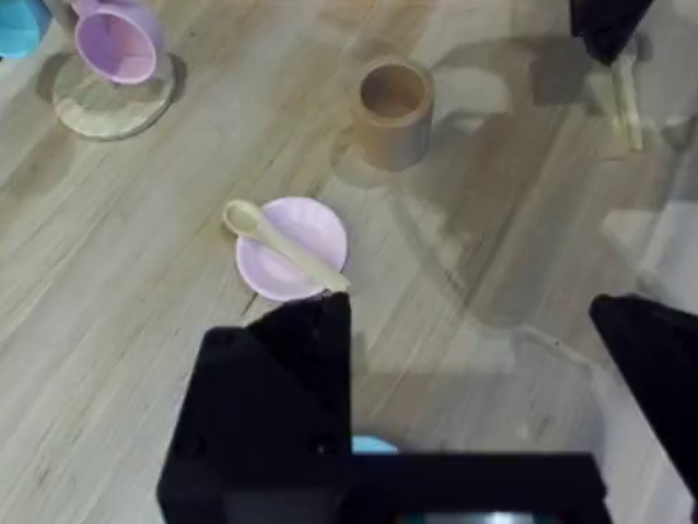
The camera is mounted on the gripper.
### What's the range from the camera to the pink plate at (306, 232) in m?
Relative to the camera, the pink plate at (306, 232) sits at a depth of 0.385m.

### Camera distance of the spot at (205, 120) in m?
The depth of the spot at (205, 120) is 0.430m.

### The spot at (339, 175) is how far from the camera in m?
Seen from the camera, the spot at (339, 175) lies at a depth of 0.405m.

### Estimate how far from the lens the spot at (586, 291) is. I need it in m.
From the viewpoint of this photo, the spot at (586, 291) is 0.363m away.

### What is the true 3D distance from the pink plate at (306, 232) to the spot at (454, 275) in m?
Measured in 3D, the distance from the pink plate at (306, 232) to the spot at (454, 275) is 0.111m.

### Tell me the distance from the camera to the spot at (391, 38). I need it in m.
The spot at (391, 38) is at a depth of 0.447m.

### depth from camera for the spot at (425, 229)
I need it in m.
From the viewpoint of this photo, the spot at (425, 229) is 0.386m away.

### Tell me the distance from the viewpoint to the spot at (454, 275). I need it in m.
Measured from the camera, the spot at (454, 275) is 0.372m away.

